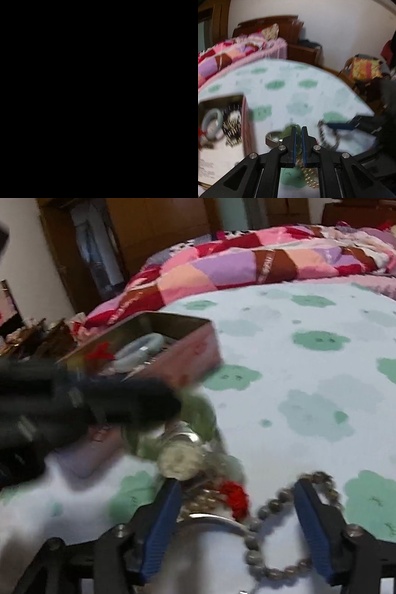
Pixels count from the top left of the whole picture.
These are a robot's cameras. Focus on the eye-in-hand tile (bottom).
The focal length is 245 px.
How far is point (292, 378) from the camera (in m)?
0.216
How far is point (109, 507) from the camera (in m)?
0.154
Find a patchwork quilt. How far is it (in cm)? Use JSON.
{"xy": [261, 261], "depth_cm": 82.6}
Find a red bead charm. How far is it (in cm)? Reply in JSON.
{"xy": [235, 494], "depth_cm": 13.1}
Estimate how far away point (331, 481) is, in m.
0.135
